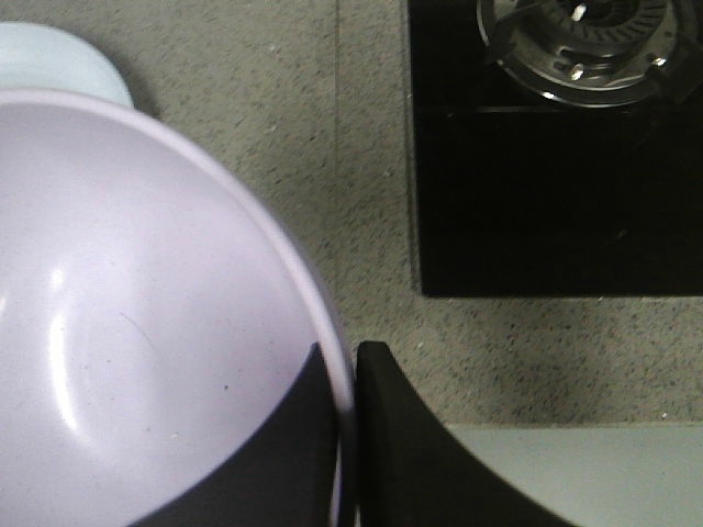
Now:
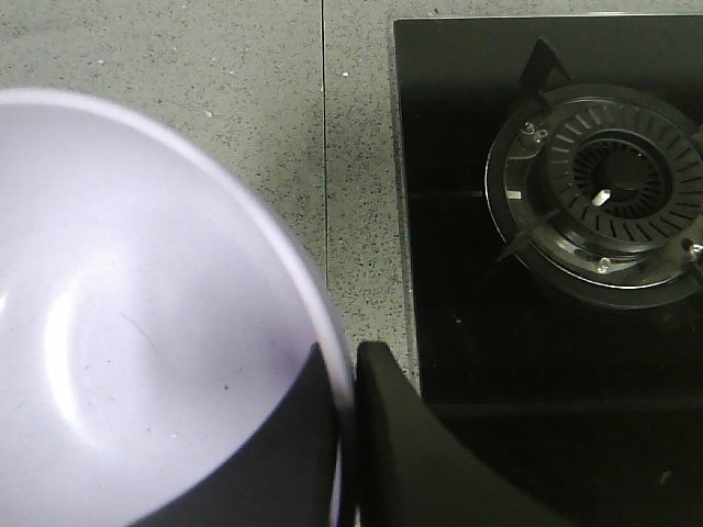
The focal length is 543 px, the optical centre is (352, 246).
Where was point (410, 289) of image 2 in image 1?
[408, 94]
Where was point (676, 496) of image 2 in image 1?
[633, 249]
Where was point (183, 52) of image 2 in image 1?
out of view
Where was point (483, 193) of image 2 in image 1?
[475, 19]
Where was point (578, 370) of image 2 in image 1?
[552, 155]
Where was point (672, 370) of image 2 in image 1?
[634, 156]
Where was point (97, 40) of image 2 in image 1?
out of view
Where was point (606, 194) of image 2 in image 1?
[582, 9]
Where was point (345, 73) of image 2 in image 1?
out of view
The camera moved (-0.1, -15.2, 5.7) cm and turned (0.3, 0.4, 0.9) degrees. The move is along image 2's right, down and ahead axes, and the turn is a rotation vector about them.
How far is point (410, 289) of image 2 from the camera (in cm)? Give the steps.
Match in image 1: (408, 94)
Lens distortion: small
Without the rotation = (408, 94) rotated by (-0.3, -0.4, -0.9) degrees = (402, 96)
Shift in y = 96 - 289 = -193 px
Pixels from centre = 96 - 246 = -150 px
Depth = (focal length · move down - pixels from centre · move ahead) / shift = (543 · (-15.2) - (-150) · 5.7) / (-193) = (-8253.6 - (-855)) / (-193) = -7398.6 / (-193) = 38.3 cm
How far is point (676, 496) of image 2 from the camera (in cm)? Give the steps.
Match in image 1: (633, 249)
Lens distortion: small
Without the rotation = (633, 249) rotated by (-0.3, -0.4, -0.9) degrees = (628, 247)
Shift in y = 247 - 496 = -249 px
Pixels from centre = 247 - 246 = 1 px
Depth = (focal length · move down - pixels from centre · move ahead) / shift = (543 · (-15.2) - 1 · 5.7) / (-249) = (-8253.6 - 5.7) / (-249) = -8259.3 / (-249) = 33.2 cm
